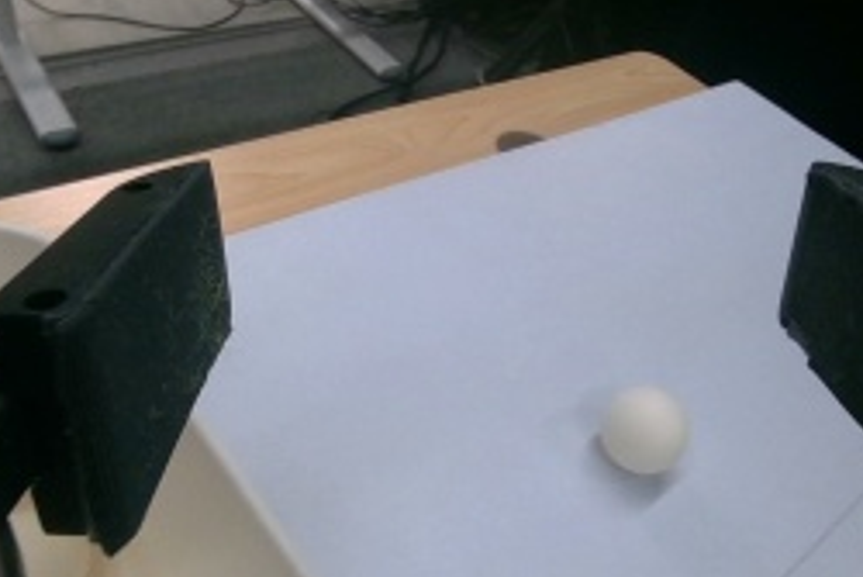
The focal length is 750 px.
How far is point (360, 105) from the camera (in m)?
1.804
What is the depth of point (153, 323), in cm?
8.4
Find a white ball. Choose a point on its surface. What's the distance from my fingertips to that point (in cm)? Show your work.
Where the fingertips would meet: pixel (491, 240), depth ≈ 10.8 cm
White ball: pixel (643, 426), depth ≈ 33.3 cm
Ahead = object depth - fingertip depth = 33.3 - 10.8 = 22.5 cm
Right of the fingertips ≈ 7.8 cm
Down from the fingertips ≈ 7.3 cm
Straight-line distance = sqrt(ahead^2 + right^2 + down^2) = sqrt(22.5^2 + 7.8^2 + 7.3^2) = 24.9 cm
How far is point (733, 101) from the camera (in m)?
0.659
